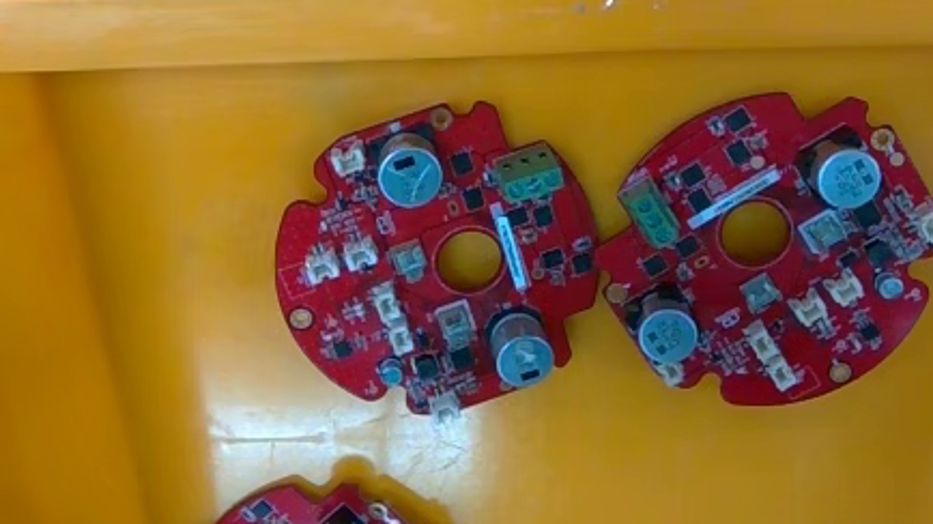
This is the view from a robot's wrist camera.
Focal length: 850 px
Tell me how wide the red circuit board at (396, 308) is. 3.6in
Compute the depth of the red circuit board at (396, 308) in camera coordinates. 9.4in
